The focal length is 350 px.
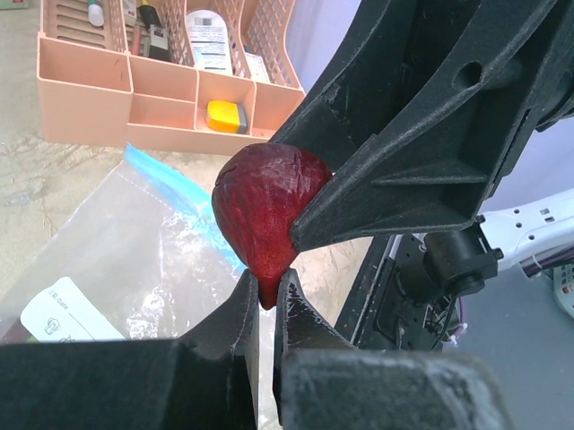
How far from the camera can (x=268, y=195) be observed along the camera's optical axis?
127mm

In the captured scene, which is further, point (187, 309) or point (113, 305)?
point (187, 309)

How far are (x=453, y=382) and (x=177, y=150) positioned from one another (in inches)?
18.79

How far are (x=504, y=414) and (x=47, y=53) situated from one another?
0.469m

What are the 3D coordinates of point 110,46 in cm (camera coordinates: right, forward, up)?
(-26.3, 50.2, 25.1)

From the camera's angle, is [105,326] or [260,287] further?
[105,326]

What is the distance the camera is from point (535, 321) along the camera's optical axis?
0.639 metres

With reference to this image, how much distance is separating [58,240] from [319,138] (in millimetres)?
309

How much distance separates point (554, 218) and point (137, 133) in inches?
19.24

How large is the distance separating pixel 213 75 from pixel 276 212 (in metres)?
0.382

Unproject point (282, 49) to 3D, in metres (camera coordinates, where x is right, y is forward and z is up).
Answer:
(-0.014, 0.563, 0.273)

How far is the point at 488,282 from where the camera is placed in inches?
24.97

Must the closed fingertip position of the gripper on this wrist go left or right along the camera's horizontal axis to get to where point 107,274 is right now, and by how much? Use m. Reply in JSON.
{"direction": "left", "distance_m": 0.176}

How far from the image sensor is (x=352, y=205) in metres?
0.130

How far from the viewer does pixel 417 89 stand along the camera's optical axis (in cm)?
16.2

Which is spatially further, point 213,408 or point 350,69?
point 350,69

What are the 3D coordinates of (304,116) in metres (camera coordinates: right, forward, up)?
(0.006, 0.151, 0.044)

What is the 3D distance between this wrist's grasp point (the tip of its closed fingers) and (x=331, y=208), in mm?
43

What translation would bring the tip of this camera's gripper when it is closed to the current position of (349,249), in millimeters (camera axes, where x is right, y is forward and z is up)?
(95, 375, -22)

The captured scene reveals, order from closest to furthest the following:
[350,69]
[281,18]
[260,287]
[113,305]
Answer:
1. [260,287]
2. [350,69]
3. [113,305]
4. [281,18]

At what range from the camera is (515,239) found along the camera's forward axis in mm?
392

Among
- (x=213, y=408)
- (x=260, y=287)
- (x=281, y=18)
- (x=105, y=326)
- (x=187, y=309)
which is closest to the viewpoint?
(x=213, y=408)

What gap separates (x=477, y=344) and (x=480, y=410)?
0.601 meters

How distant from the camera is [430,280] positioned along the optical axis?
46.7 cm

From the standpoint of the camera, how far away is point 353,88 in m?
0.153

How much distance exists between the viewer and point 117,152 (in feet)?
1.390

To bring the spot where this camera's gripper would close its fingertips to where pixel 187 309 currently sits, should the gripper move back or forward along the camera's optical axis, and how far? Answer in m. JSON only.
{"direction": "forward", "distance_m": 0.217}
